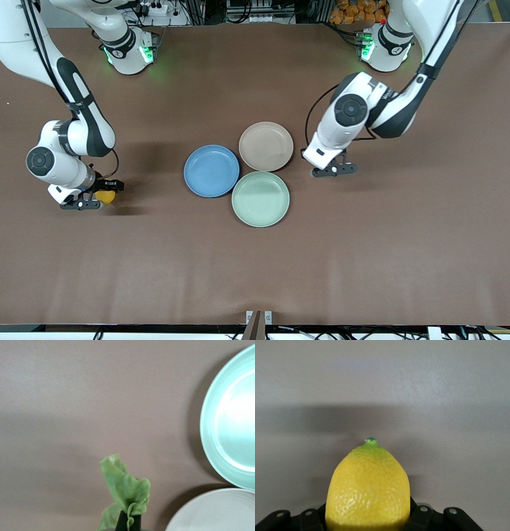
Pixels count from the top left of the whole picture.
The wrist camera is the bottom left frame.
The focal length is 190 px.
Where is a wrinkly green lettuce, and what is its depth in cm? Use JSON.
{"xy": [125, 486], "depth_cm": 14.3}
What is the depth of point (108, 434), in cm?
27.2
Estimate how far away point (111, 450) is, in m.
0.277
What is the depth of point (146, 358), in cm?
25.0
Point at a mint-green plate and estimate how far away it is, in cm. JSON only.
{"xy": [250, 415], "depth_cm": 26.0}
